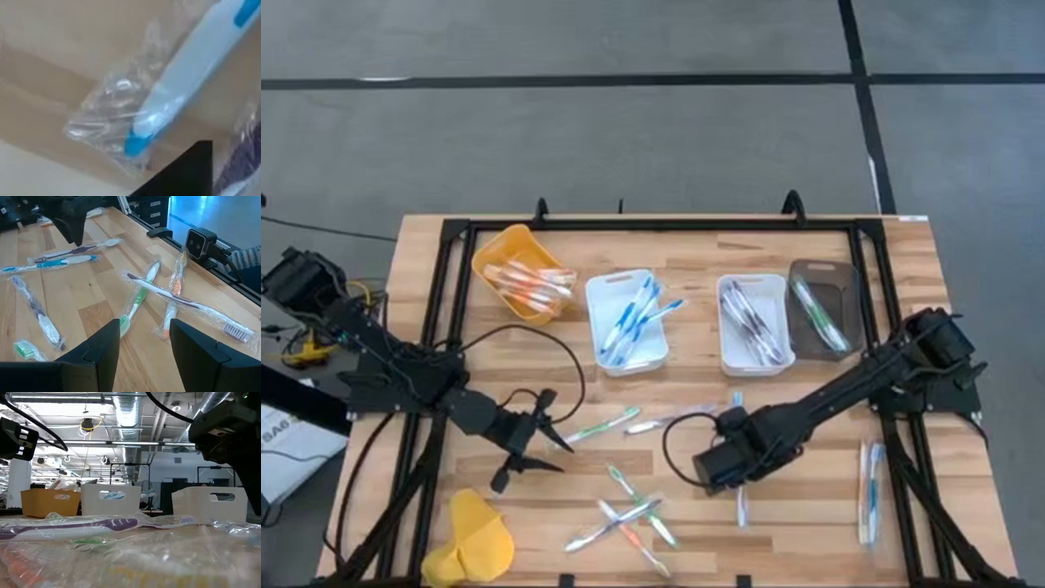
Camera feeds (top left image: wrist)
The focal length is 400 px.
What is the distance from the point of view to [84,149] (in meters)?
0.152

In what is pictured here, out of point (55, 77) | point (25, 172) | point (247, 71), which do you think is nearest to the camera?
point (247, 71)

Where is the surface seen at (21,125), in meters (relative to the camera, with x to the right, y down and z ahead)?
(-0.037, 0.010, 0.154)

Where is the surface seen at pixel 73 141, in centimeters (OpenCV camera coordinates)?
(-1.9, 1.6, 15.2)

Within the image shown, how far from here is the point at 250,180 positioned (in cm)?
13.7

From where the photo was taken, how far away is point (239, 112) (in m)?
0.128

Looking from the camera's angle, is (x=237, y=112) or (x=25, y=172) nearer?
(x=237, y=112)

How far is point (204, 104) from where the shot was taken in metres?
0.130

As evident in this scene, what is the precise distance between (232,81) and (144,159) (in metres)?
0.044

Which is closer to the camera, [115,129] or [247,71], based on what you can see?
[247,71]

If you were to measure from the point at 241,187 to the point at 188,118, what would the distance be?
0.105ft

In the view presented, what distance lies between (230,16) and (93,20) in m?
0.043

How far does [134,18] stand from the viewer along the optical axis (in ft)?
0.412

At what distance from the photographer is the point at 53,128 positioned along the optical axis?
0.151 meters

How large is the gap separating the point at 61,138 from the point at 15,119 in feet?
0.056

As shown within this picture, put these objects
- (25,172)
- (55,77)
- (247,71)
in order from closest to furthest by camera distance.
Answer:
(247,71)
(55,77)
(25,172)

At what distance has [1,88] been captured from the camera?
150 mm

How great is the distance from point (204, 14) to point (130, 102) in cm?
3.9

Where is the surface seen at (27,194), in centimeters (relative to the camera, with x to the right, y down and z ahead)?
(-3.8, 3.7, 16.8)

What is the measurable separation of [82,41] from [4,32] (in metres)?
0.026

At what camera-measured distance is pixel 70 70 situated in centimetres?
13.9

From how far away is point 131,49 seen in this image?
130 millimetres
